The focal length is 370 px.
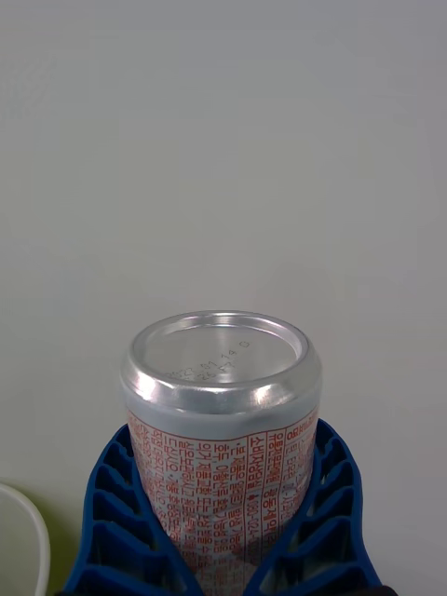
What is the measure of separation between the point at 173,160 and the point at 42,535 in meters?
0.270

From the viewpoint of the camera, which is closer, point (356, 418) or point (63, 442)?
point (356, 418)

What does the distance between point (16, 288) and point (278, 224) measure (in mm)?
192

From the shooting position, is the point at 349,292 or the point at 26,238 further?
the point at 26,238

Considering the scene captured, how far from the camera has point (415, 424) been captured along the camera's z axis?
214 mm

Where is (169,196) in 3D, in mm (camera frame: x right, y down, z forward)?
(-30, -62, 217)

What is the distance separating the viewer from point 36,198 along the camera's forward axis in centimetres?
24.1

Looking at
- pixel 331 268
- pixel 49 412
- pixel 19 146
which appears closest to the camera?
pixel 331 268

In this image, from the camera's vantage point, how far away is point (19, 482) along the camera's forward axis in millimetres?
301

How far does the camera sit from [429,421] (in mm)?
213

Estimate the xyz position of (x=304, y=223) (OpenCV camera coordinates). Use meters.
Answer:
(0.047, -0.043, 0.202)

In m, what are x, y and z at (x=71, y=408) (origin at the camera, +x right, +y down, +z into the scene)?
(-0.110, 0.079, 0.269)

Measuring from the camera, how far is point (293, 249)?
20.7cm

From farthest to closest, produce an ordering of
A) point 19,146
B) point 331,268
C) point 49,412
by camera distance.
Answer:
1. point 49,412
2. point 19,146
3. point 331,268

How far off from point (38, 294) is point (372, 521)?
275 mm

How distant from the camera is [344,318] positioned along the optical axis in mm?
209

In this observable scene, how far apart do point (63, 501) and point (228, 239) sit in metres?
0.255

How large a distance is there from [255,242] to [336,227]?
0.148ft

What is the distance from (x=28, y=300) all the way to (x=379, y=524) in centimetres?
28.5

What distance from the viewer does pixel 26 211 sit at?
0.804ft

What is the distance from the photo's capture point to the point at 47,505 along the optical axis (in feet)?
0.994

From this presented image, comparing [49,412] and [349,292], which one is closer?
[349,292]

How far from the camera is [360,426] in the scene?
0.221 m
